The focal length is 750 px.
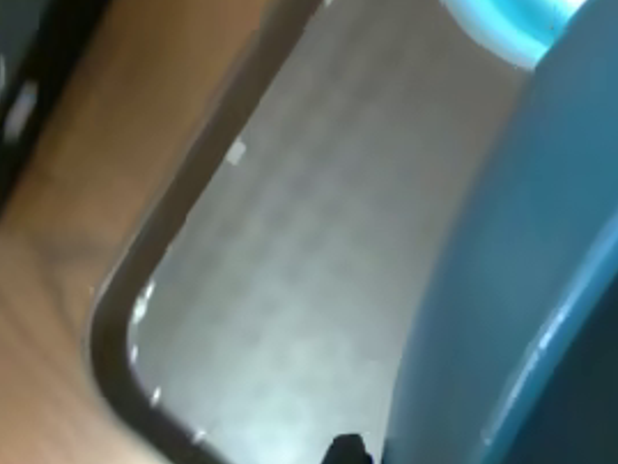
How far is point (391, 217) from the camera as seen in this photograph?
0.319m

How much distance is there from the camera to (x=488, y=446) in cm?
6.0

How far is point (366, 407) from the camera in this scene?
326 millimetres

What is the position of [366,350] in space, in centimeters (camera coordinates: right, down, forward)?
(2.6, 5.1, 32.5)

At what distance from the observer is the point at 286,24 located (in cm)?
33.0

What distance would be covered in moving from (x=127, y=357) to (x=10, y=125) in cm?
12.4

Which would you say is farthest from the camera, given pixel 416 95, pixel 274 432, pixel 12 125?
pixel 12 125

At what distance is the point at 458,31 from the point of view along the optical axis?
30.5cm

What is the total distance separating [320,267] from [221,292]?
49 mm

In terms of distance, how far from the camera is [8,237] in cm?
39.0

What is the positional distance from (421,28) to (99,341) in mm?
209

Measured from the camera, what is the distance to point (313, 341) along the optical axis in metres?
0.333

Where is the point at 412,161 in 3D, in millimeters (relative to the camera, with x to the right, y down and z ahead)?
(45, -30, 314)

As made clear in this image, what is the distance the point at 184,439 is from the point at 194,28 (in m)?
0.191

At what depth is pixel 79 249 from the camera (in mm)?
376

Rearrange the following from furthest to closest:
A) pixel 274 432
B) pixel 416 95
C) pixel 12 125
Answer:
pixel 12 125, pixel 274 432, pixel 416 95

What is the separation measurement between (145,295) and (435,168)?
5.90 inches

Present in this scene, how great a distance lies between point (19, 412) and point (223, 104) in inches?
7.42

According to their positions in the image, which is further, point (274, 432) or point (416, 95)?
point (274, 432)

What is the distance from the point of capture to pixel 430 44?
30.9 cm

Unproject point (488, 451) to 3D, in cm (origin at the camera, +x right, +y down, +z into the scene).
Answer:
(1.5, 1.8, 6.0)

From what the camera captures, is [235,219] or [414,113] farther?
[235,219]
